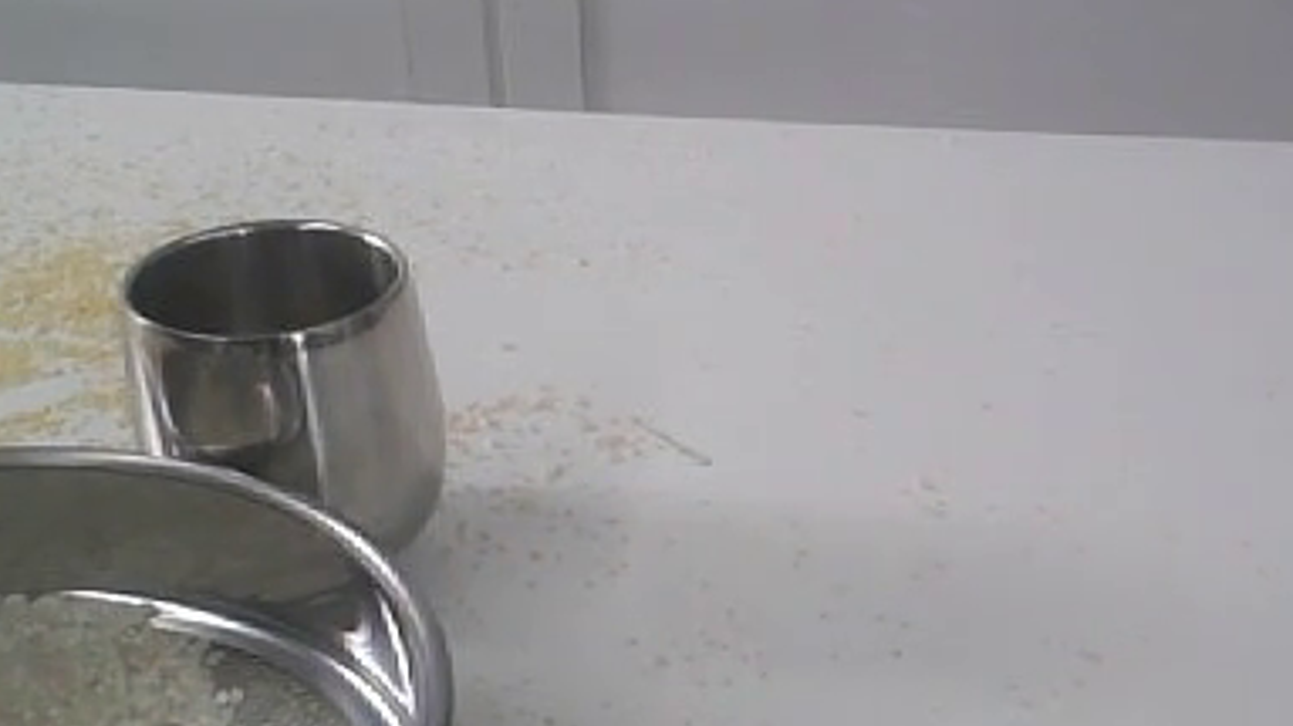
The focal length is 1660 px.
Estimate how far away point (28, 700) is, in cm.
38.0
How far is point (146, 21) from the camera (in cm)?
106.7
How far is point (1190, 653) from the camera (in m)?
0.421
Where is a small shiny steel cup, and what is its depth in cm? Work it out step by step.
Pixel: (281, 369)
Opposite edges: (135, 414), (433, 371)
Apparent size = sqrt((433 - 135)**2 + (414 - 371)**2) = 301 px
Actual size ~ 7.5 cm
Depth = focal length * actual size / apparent size = 1660 * 7.5 / 301 = 41.4 cm
